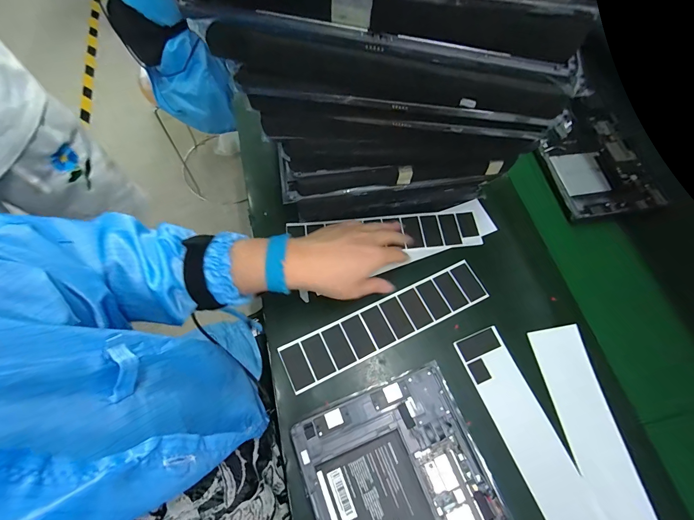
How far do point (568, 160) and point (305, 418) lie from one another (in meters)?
0.528

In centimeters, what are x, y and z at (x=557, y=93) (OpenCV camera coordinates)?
(13.5, -10.7, 21.7)

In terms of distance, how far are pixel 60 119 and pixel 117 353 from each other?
1.697 feet

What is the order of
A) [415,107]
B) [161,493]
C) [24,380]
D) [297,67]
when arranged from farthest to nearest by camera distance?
[415,107] → [297,67] → [161,493] → [24,380]

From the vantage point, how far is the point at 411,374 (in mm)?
369

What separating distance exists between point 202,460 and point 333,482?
15.0 centimetres

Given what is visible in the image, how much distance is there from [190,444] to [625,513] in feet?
1.400

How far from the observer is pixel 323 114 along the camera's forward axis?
278 mm

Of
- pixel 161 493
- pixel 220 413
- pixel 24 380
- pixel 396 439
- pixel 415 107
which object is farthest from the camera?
pixel 396 439

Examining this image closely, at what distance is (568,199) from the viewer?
49.3cm

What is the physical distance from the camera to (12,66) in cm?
45.6

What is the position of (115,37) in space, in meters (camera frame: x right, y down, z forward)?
(-1.189, -1.143, 1.736)

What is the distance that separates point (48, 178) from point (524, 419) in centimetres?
74.0

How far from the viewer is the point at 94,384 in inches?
8.15

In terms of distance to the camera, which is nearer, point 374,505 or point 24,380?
point 24,380

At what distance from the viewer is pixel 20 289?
195 mm

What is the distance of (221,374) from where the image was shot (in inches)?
12.94

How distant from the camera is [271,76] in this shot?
9.62 inches

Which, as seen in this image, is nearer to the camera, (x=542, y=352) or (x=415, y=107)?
(x=415, y=107)

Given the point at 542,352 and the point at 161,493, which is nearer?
the point at 161,493

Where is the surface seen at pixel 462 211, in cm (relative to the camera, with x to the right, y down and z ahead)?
(16.6, -7.0, 48.8)

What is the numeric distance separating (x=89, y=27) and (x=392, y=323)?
7.445 ft

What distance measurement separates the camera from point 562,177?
1.673 feet
